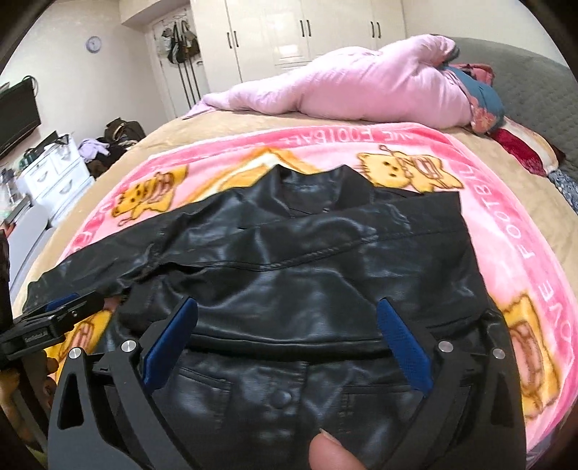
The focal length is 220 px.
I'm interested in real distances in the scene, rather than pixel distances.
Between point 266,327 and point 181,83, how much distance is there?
3.50 m

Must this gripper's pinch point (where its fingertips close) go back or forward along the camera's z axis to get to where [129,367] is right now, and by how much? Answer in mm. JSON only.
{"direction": "back", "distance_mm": 77}

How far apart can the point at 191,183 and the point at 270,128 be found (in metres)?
0.41

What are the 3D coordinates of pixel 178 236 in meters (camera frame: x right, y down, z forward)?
(-0.159, -0.003, 0.301)

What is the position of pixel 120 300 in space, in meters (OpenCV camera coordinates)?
(-0.232, 0.087, 0.236)

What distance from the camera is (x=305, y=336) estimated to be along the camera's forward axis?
174 millimetres

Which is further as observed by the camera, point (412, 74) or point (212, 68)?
point (212, 68)

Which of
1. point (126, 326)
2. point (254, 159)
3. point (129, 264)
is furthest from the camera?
point (254, 159)

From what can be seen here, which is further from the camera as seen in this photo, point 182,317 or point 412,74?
point 412,74

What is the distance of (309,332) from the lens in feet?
0.58

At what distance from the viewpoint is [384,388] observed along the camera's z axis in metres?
0.13

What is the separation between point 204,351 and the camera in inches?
7.16

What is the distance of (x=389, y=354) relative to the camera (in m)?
0.16

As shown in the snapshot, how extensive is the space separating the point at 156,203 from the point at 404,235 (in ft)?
1.52

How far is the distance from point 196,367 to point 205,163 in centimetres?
45.1

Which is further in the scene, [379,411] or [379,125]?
[379,125]

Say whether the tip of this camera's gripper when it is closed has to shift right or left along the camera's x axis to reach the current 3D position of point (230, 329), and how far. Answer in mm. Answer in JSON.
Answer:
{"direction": "left", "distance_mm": 52}

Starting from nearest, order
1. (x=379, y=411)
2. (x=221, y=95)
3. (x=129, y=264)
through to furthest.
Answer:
(x=379, y=411), (x=129, y=264), (x=221, y=95)

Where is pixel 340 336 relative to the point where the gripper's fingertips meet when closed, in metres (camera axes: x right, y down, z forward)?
(0.043, 0.045, 0.040)

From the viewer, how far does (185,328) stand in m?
0.10

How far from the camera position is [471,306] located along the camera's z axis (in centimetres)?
15.8

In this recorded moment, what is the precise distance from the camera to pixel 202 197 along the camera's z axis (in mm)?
406

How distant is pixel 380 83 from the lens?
525 millimetres

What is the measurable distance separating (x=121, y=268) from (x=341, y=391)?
314mm

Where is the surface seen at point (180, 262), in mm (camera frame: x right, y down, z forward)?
(-119, 27, 228)

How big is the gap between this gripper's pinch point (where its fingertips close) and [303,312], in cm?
7.0

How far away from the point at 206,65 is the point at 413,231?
2742 millimetres
